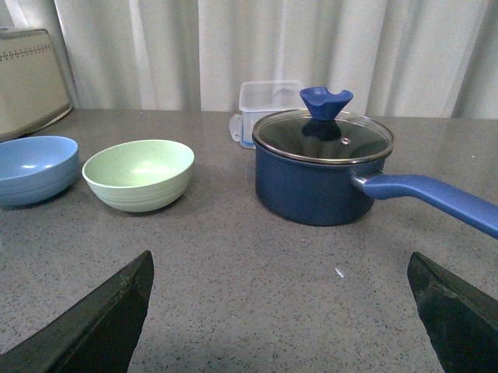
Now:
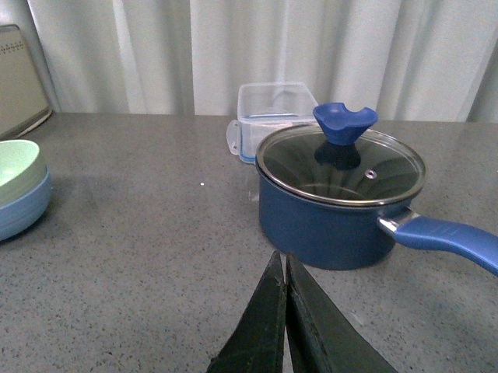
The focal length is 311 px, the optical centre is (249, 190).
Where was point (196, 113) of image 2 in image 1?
[202, 109]
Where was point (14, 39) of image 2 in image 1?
[43, 41]
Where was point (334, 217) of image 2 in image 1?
[315, 175]
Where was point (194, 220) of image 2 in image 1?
[200, 190]
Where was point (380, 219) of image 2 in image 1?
[353, 176]
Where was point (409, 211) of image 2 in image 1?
[379, 172]
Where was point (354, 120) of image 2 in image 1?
[333, 98]
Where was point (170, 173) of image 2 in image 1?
hidden
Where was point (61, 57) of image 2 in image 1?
[83, 58]
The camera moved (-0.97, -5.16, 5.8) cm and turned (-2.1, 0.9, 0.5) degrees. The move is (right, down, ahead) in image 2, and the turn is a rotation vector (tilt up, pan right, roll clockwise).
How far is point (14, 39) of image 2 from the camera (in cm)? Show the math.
In image 1: (43, 41)
Lens distortion: small
Corrected for the turn = (43, 41) rotated by (2.1, -0.9, -0.5) degrees = (31, 27)
Disparity in x = 31 − 14 = 17 px
Pixels from centre = 31 − 249 = -218 px
Depth = (focal length × move right − pixels from centre × move ahead) / disparity = (311 × (-0.97) − (-218) × 5.8) / 17 = (-301.67 − (-1264.4)) / 17 = 962.73 / 17 = 56.6 cm
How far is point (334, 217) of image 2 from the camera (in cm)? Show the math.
In image 1: (315, 175)
Lens distortion: small
Corrected for the turn = (315, 175) rotated by (2.1, -0.9, -0.5) degrees = (310, 163)
Disparity in y = 163 − 217 = -54 px
Pixels from centre = 163 − 190 = -27 px
Depth = (focal length × move down − pixels from centre × move ahead) / disparity = (311 × (-5.16) − (-27) × 5.8) / (-54) = (-1604.76 − (-156.6)) / (-54) = -1448.16 / (-54) = 26.8 cm
